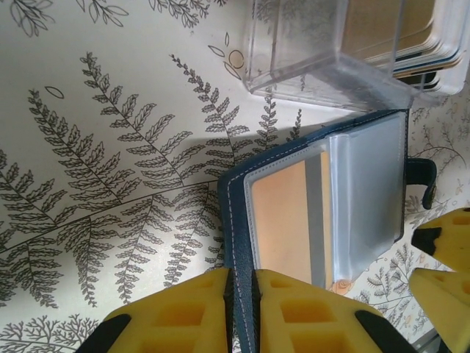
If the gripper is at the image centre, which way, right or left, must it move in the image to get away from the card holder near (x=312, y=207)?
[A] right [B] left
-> B
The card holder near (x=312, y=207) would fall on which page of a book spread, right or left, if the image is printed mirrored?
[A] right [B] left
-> B
